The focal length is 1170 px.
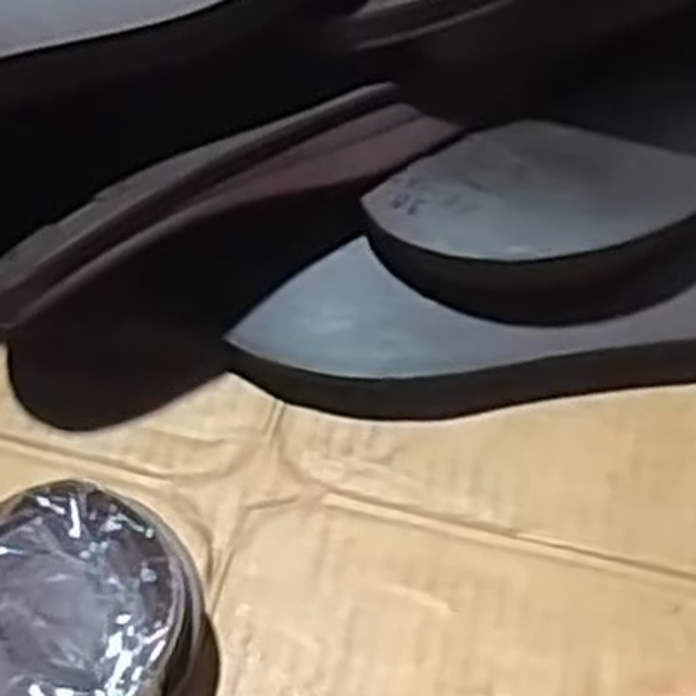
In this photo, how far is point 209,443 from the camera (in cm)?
34.2

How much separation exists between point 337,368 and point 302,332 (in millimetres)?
16

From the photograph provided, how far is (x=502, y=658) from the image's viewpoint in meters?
0.305

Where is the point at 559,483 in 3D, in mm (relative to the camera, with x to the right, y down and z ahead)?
(60, 38, 334)

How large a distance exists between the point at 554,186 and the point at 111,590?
17.3 cm

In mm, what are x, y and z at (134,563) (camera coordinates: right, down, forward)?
(-51, 51, 278)

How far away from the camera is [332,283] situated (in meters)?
0.351

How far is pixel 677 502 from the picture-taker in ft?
1.090

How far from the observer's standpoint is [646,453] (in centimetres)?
34.1

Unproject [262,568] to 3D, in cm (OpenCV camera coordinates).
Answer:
(-2.4, 6.0, 31.8)

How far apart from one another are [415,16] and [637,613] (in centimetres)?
17.8

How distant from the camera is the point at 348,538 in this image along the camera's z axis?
1.055ft

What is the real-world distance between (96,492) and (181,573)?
29 millimetres

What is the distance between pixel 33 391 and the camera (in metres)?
0.353

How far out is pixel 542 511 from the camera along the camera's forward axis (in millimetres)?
328

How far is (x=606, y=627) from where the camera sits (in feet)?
1.017

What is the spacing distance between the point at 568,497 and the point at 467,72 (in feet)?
0.433
